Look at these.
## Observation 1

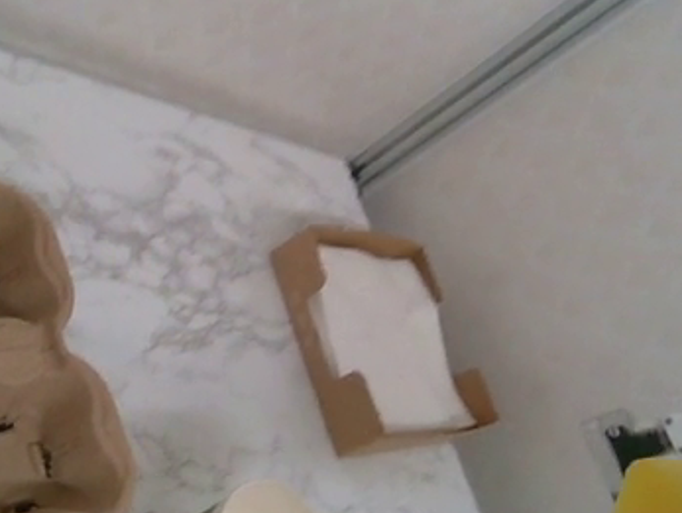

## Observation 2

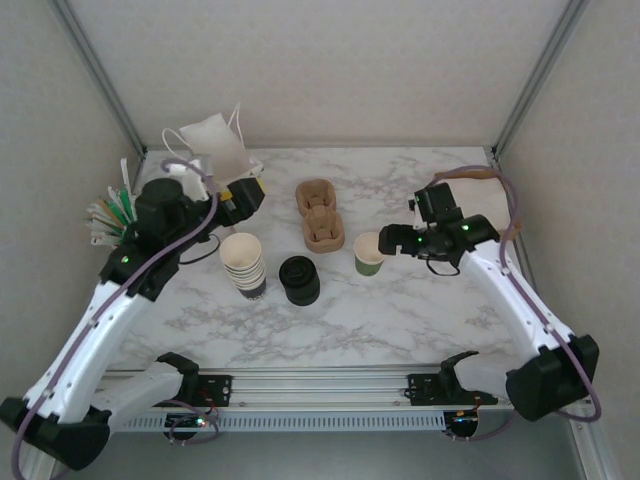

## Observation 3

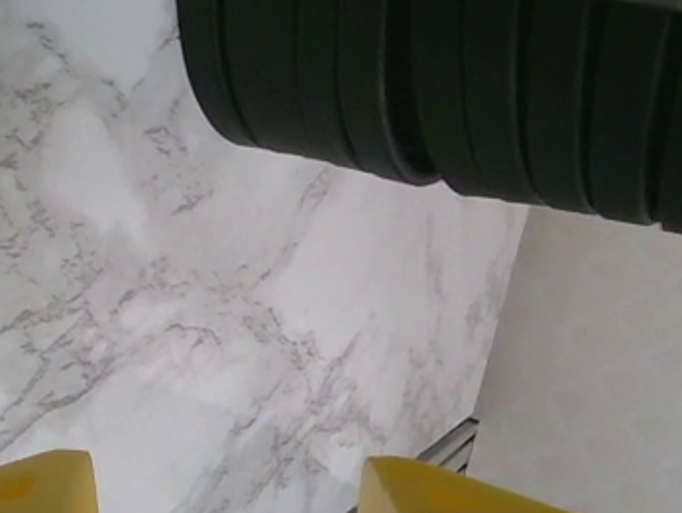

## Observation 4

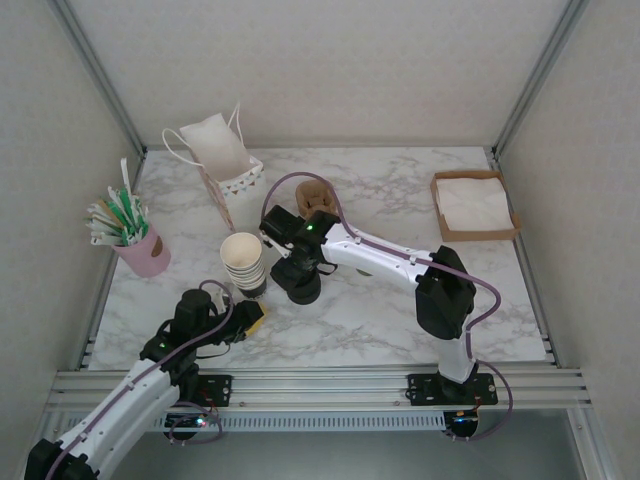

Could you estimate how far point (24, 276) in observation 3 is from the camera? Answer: Its depth is about 0.131 metres.
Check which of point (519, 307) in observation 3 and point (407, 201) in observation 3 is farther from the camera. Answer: Point (519, 307) in observation 3 lies farther out.
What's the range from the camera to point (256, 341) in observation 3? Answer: About 0.236 metres from the camera.
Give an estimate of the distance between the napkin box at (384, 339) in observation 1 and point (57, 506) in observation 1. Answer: About 0.421 metres.
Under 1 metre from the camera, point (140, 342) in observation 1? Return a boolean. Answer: true
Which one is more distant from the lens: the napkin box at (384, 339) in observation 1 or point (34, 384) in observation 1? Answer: The more distant is the napkin box at (384, 339) in observation 1.
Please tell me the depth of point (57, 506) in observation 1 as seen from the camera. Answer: Depth: 0.400 metres.
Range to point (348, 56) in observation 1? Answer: About 0.822 metres.
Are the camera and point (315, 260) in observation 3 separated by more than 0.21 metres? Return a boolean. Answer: true
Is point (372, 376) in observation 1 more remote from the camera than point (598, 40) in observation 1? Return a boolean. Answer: false
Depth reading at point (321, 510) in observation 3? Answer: Maybe 0.356 metres.
